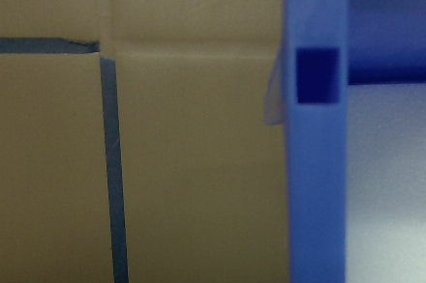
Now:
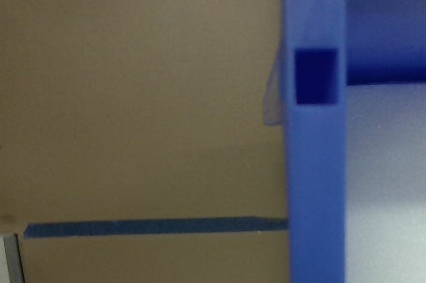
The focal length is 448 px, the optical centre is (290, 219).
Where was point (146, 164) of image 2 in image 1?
out of view
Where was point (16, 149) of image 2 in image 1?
out of view
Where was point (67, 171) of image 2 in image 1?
out of view
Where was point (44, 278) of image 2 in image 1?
out of view
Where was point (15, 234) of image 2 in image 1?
out of view
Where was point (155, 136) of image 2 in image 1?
out of view
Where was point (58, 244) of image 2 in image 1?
out of view
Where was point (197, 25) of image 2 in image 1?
out of view
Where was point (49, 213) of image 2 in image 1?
out of view
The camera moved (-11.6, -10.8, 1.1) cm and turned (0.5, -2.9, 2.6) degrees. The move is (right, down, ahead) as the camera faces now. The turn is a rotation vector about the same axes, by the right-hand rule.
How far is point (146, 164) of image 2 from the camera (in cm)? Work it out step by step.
In image 1: out of view, so can't triangulate
Depth by eye ≈ 28.7 cm
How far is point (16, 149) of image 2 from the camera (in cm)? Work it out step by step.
In image 1: out of view, so can't triangulate
Depth by eye ≈ 28.8 cm
